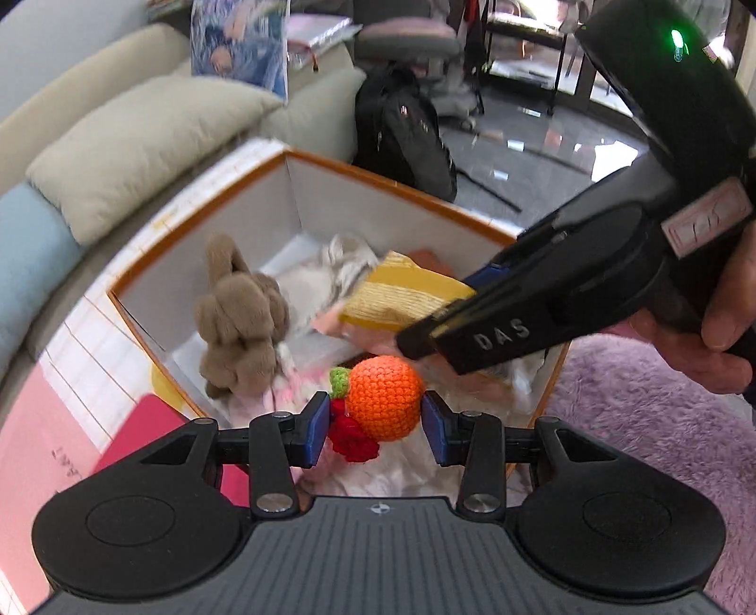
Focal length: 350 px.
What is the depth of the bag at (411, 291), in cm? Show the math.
Real size ≈ 4.1 cm
Edges: (392, 332), (423, 268)
Size in pixels = √((423 − 392)² + (332 − 268)²) = 71 px
Depth = focal length × real size ÷ size in pixels = 350 × 4.1 ÷ 71 = 20.2 cm
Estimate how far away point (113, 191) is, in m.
0.382
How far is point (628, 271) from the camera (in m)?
0.072
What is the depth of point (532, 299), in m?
0.094
